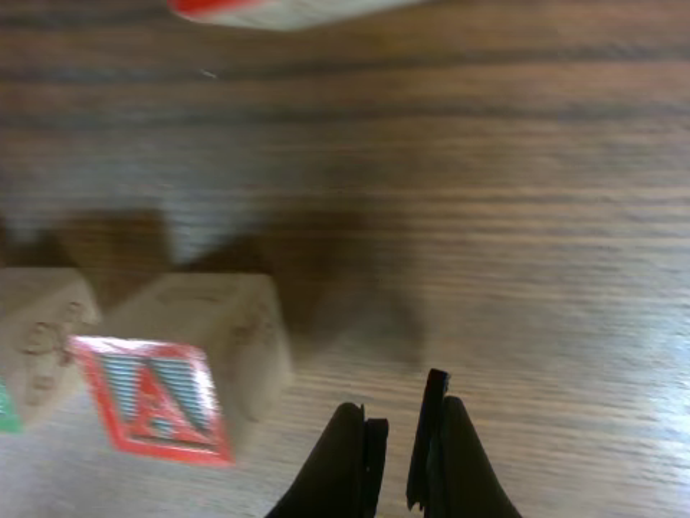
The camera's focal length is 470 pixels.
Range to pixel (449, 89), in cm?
Approx. 8.3 centimeters
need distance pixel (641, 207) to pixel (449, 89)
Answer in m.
Approx. 0.040 meters
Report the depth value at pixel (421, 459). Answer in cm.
Approx. 8.3 centimeters
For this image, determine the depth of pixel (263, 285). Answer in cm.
Approx. 11.1 centimeters
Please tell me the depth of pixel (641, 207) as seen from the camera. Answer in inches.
Approx. 3.2 inches
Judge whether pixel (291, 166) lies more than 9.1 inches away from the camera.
No
